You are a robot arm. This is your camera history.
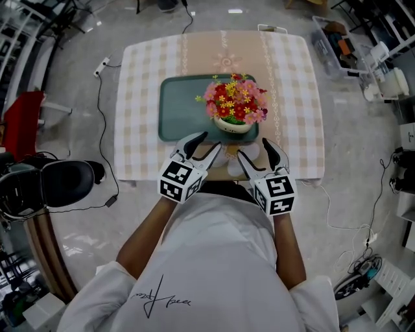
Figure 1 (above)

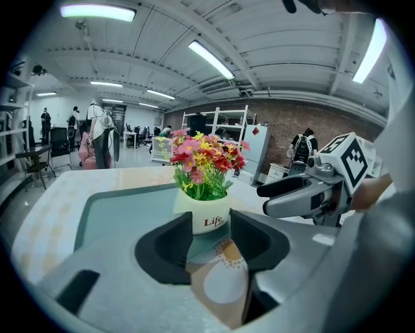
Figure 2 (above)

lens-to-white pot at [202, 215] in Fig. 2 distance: 0.5 feet.
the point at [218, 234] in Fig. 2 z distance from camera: 0.5 feet.
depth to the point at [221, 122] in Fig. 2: 10.3 feet.
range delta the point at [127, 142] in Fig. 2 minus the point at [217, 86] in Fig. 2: 4.4 feet.
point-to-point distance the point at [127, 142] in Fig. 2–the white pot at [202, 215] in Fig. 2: 17.3 feet.
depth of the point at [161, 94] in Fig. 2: 9.9 feet.
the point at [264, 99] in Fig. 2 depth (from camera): 7.2 feet.
